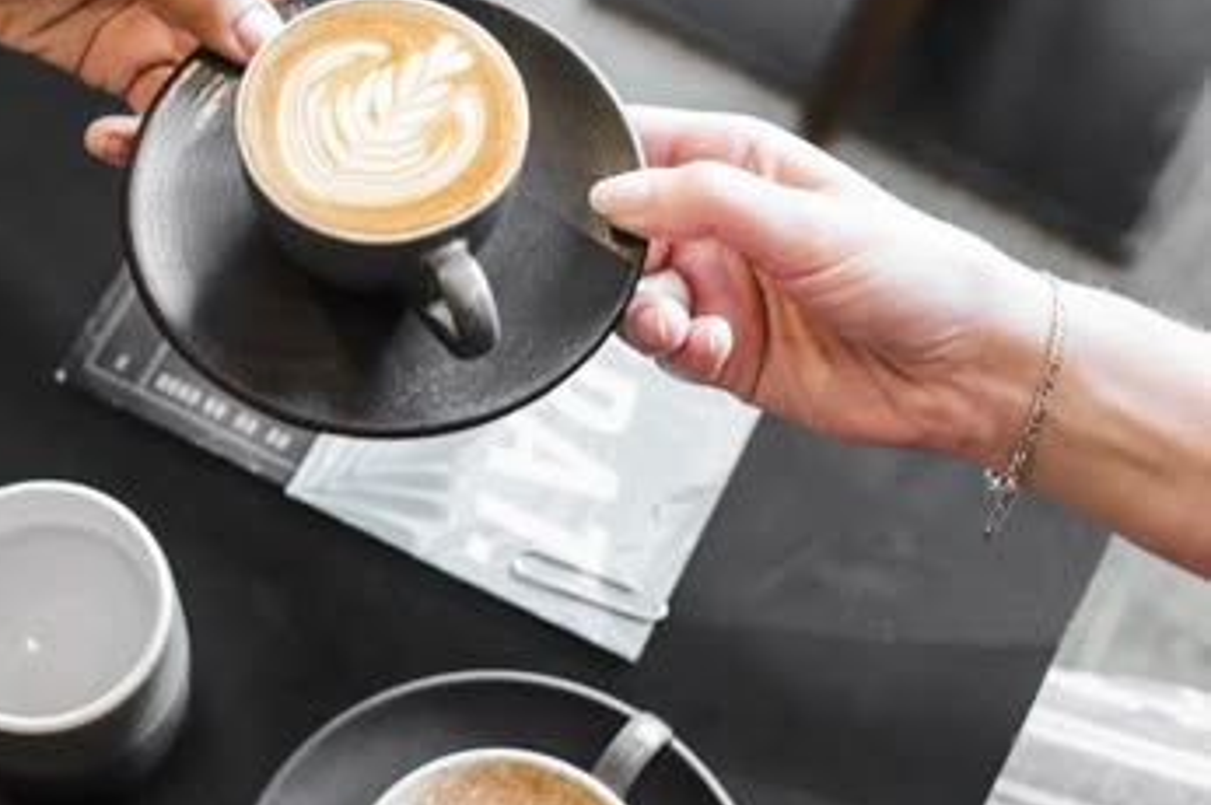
distance camera the spot at [1209, 530]
Use a full sentence. Answer: The distance between the lens and the spot at [1209, 530] is 972 mm.
If you measured straight from the spot at [1023, 19] to the latte cup seen at [386, 152] with a ruler, what would you get? Use a full sentence. Answer: A string stretched from the spot at [1023, 19] to the latte cup seen at [386, 152] would measure 703 mm.
Need depth of the latte cup seen at [386, 152] from the camera. Use a full sentence. Answer: The latte cup seen at [386, 152] is at a depth of 915 mm.
Of the two, the newspaper and the spot at [1023, 19], which one is farther back? Use a full sentence. Answer: Comparing how far the newspaper and the spot at [1023, 19] are from the camera, the farther is the spot at [1023, 19].
What's the range from the camera to the gold bracelet seen at [1034, 414]? Use a full sentence. Answer: Along the camera's viewing axis, the gold bracelet seen at [1034, 414] is 975 mm out.
